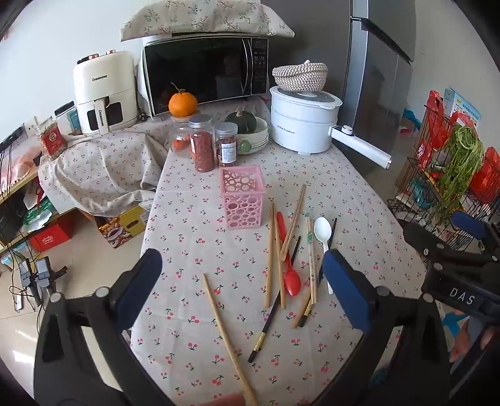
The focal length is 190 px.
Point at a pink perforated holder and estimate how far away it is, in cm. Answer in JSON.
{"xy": [242, 184], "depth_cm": 38.4}
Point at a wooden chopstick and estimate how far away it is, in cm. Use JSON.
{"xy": [283, 251], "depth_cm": 32.4}
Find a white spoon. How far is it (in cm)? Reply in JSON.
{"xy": [322, 226], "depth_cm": 36.2}
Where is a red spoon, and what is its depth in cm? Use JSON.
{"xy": [292, 279], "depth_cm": 27.9}
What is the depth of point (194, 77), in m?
0.528
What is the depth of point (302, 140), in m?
0.537
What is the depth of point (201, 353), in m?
0.202
